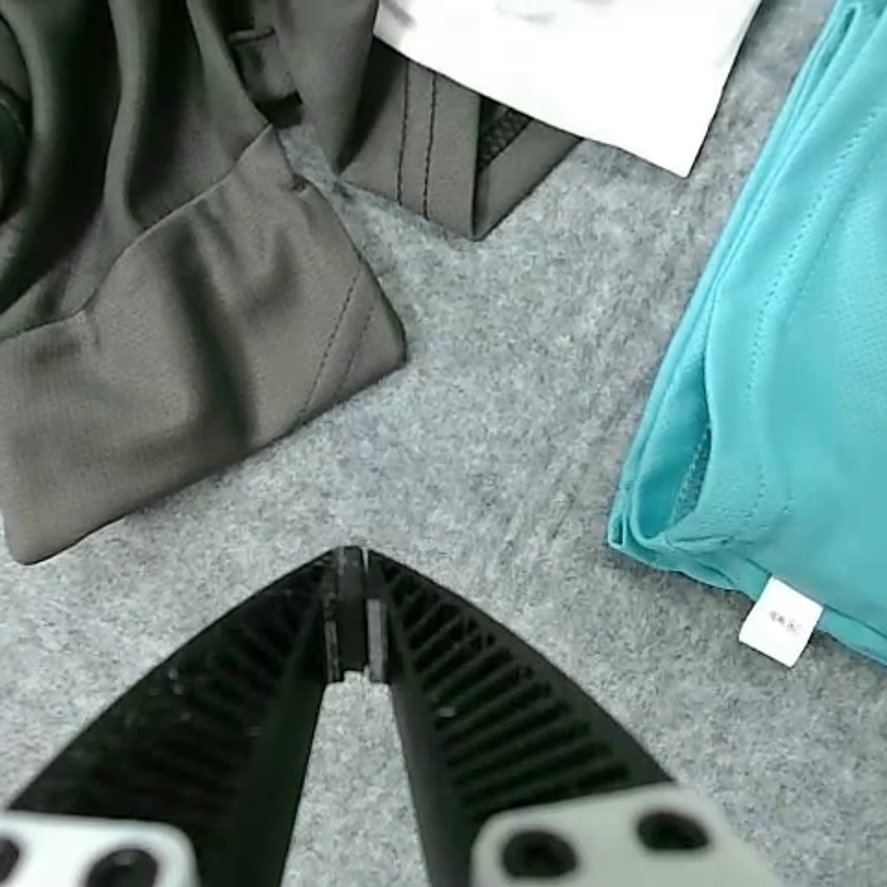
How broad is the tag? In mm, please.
14 mm
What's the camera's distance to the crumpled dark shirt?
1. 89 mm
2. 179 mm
2
